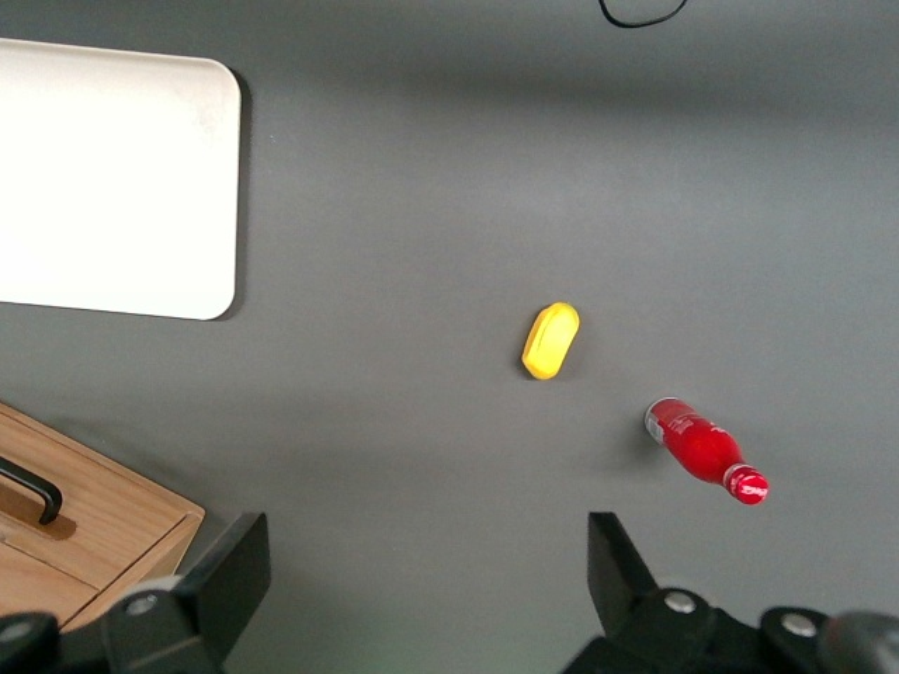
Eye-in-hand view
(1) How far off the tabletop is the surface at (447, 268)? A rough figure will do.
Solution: 0 cm.
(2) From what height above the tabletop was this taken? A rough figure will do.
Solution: 59 cm.
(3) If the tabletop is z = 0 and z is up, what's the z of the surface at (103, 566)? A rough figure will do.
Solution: 14 cm.
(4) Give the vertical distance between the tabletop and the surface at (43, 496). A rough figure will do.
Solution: 13 cm.
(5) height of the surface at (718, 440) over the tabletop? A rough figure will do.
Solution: 13 cm.
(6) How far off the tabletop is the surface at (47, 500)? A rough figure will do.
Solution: 13 cm.
